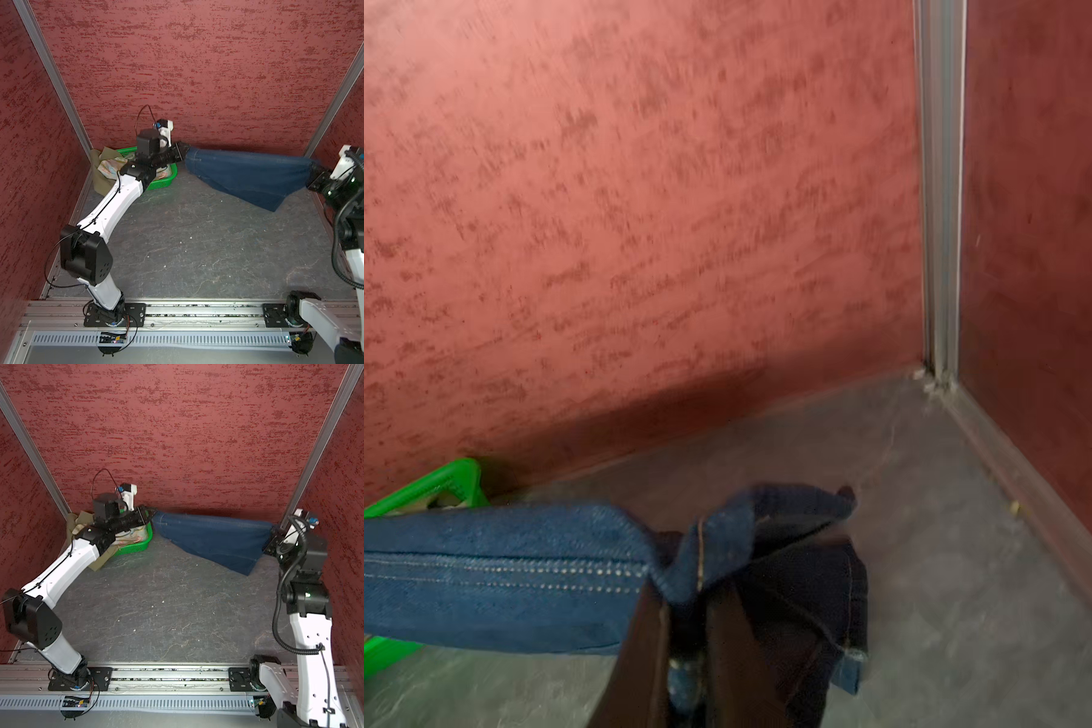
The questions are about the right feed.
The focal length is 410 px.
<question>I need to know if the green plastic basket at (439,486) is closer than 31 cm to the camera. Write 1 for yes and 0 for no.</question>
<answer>0</answer>
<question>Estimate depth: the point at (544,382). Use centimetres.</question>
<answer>60 cm</answer>
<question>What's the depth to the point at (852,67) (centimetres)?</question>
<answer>44 cm</answer>
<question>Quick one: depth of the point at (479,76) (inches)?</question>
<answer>15 in</answer>
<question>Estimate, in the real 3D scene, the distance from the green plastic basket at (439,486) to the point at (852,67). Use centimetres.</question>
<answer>83 cm</answer>
